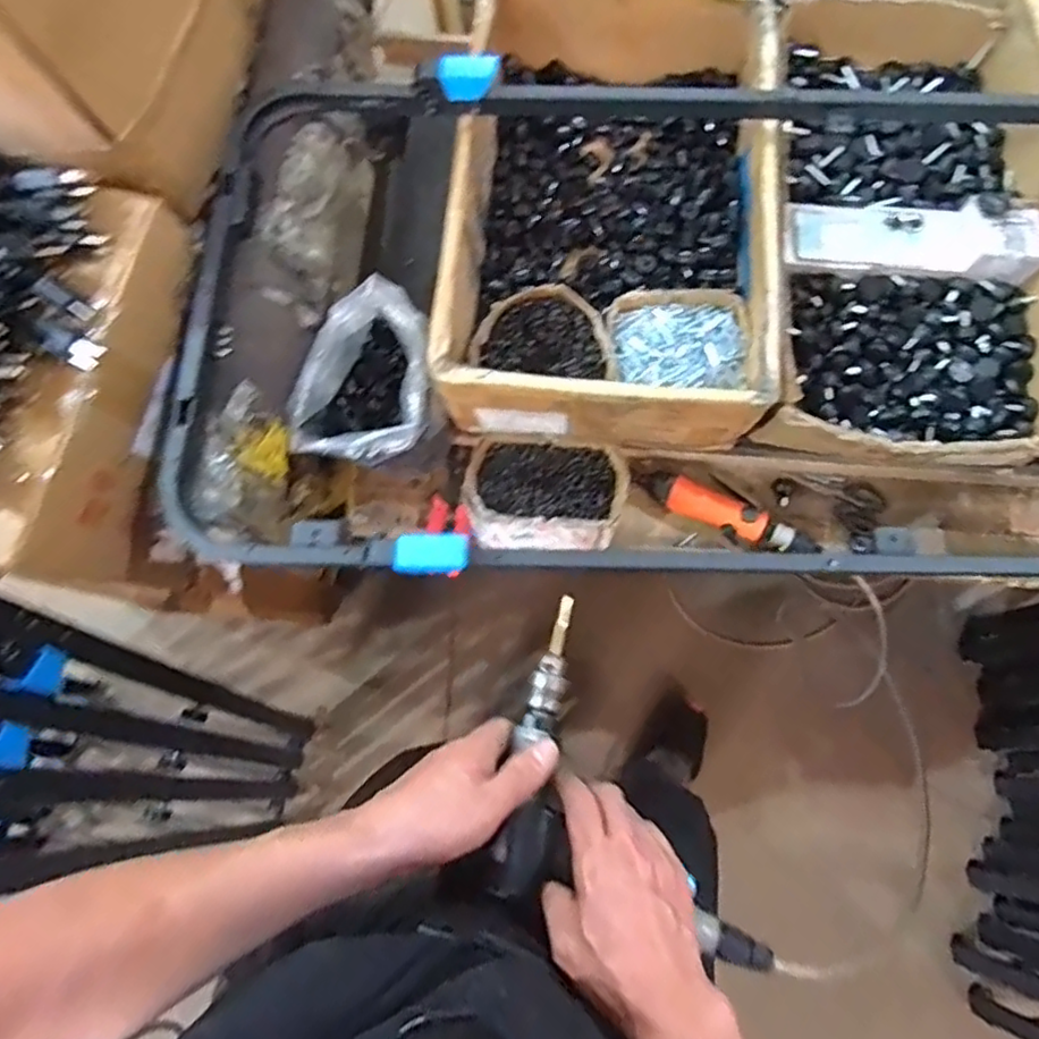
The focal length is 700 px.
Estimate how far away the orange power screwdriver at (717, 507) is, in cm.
82.9
